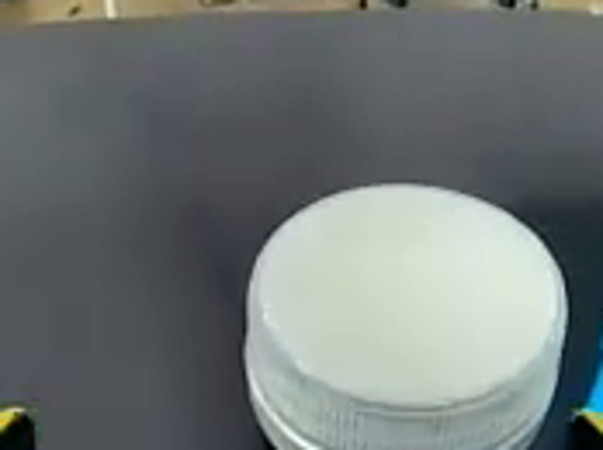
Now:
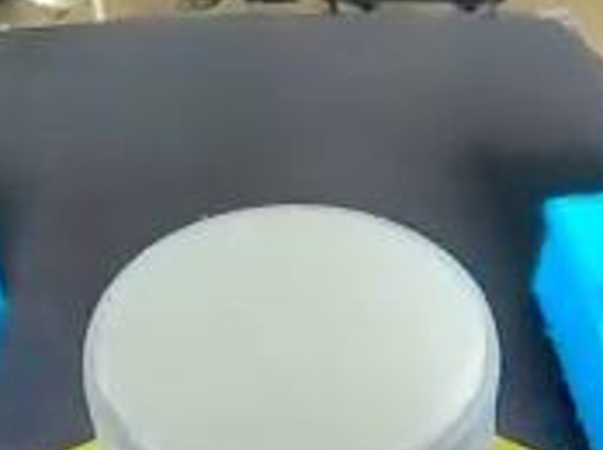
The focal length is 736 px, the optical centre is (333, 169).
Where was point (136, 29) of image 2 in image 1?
[85, 29]
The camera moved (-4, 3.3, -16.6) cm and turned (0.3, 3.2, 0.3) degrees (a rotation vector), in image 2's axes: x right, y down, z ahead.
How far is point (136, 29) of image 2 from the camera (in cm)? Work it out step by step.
Match in image 1: (85, 29)
Lens distortion: too large to triangulate
Depth ≈ 76.6 cm
